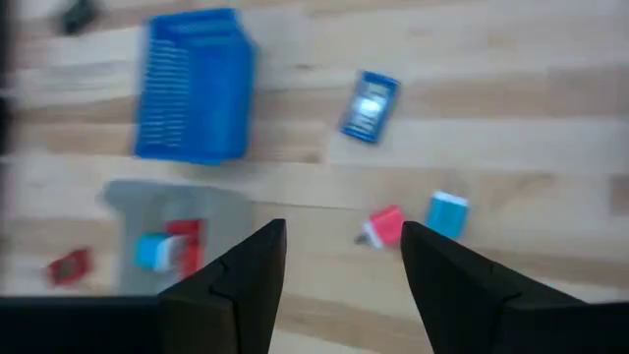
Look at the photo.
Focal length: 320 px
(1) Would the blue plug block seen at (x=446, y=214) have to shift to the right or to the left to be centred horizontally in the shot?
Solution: left
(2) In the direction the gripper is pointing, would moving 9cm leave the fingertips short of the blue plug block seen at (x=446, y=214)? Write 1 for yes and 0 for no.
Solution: 1
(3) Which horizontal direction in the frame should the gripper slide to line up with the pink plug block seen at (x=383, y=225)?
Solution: right
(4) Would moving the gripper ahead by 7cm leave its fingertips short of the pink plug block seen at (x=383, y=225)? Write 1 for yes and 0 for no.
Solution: 1
